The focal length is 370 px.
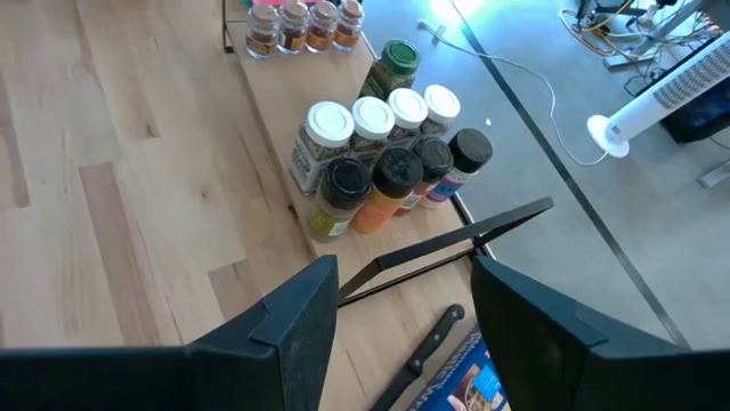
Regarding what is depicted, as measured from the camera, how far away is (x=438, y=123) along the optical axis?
0.409 meters

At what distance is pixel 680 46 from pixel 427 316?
3.450 m

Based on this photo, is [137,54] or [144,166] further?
[137,54]

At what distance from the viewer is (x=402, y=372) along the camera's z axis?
41.2 cm

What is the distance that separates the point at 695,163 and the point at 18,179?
10.461 feet

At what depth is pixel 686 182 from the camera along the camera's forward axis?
225.4 cm

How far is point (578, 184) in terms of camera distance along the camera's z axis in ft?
6.295

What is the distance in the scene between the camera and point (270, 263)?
0.422m

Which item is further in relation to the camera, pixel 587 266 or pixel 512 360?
pixel 587 266

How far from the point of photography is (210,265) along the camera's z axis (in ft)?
1.308

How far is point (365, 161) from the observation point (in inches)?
15.90

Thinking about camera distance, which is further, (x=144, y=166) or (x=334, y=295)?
(x=144, y=166)

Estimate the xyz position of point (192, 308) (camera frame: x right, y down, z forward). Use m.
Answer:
(-0.183, 0.104, 0.375)

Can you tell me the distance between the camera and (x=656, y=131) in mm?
2409

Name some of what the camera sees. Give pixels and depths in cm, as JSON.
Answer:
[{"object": "black knife", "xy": [428, 348], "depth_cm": 42.9}]

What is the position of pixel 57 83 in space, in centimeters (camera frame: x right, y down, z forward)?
(-36.9, -14.4, 42.9)

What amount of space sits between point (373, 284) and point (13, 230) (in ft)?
1.174

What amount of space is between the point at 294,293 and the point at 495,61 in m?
2.396
